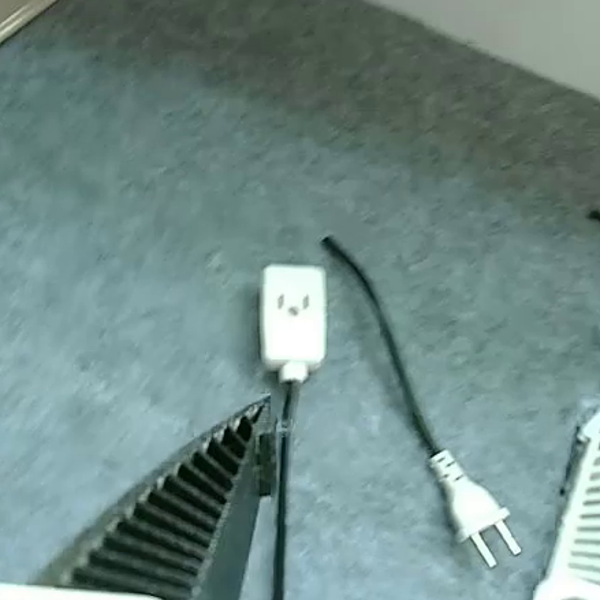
**In the camera view, does sliding the white outlet socket toward the loose two-prong plug mean moving it left or right?
A. left
B. right**
B. right

**For the loose two-prong plug to have a smaller x coordinate than the white outlet socket, which way must the x-axis increase across the image: left or right?
A. right
B. left**
B. left

